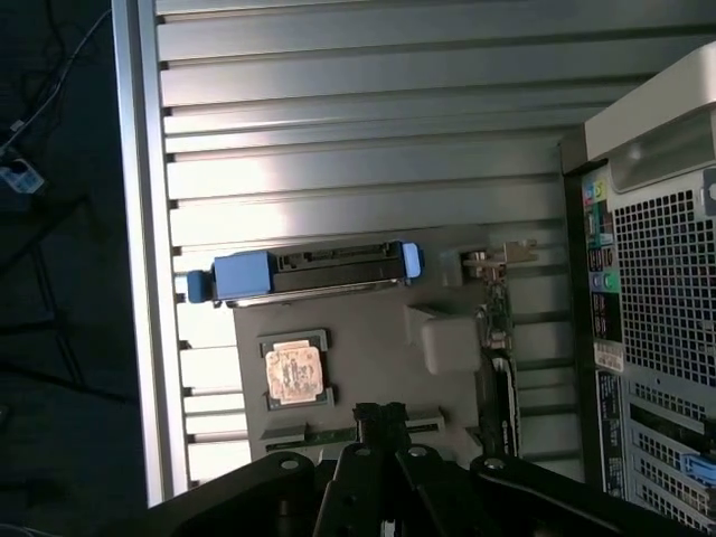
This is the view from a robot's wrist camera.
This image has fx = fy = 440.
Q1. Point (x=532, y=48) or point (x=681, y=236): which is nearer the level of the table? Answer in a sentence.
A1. It's point (x=532, y=48).

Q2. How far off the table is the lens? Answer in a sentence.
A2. The camera is at 0.374 m.

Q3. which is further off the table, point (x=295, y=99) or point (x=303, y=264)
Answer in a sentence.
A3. Point (x=303, y=264) is higher.

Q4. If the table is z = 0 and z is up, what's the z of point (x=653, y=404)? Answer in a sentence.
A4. It's 0.058 m up.

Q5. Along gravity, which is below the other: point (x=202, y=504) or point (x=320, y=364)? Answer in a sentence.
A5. It's point (x=320, y=364).

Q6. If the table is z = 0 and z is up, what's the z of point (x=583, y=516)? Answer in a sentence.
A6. Its height is 0.295 m.

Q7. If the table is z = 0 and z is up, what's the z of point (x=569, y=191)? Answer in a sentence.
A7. Its height is 0.018 m.

